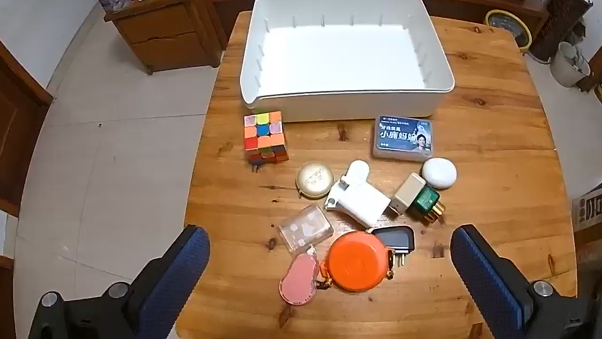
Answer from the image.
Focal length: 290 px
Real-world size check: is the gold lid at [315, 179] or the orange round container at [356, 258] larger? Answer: the orange round container
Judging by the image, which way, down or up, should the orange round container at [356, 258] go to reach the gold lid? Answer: up
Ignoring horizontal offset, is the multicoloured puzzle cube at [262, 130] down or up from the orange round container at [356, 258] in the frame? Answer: up
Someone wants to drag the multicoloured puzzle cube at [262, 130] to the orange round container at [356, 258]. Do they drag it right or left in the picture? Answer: right
